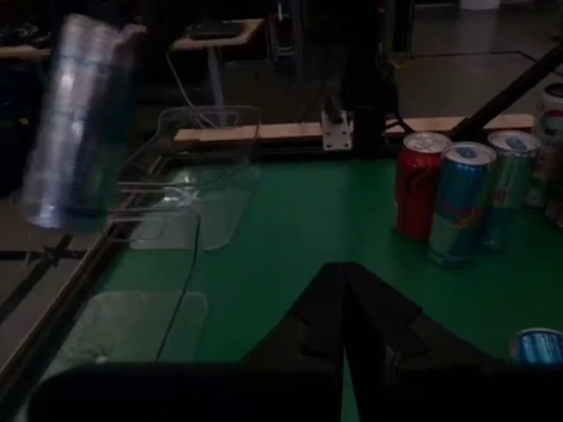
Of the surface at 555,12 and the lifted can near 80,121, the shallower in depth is the lifted can near 80,121.
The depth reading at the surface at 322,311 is 7.3 centimeters.
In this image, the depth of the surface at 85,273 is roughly 46.8 centimeters.
